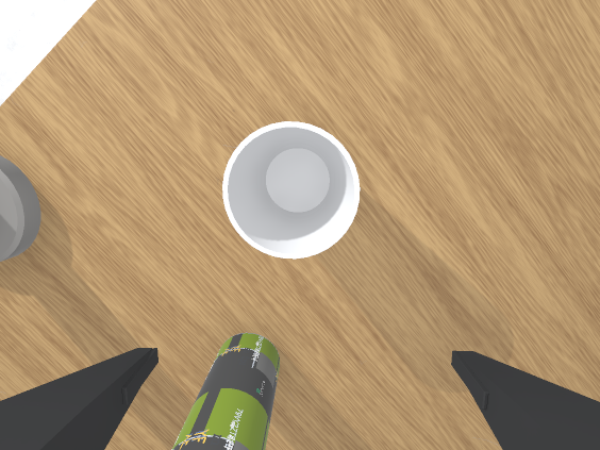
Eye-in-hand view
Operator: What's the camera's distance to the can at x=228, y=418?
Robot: Around 20.8 centimeters.
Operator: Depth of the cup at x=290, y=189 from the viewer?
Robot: That's 27.6 centimeters.
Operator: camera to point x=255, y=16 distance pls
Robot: 25.6 centimeters, roughly.
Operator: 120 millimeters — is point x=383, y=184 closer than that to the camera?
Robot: no
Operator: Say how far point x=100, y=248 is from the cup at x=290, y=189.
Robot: About 16.4 centimeters, straight-line.
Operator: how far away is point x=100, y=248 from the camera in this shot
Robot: I'd say 29.8 centimeters.
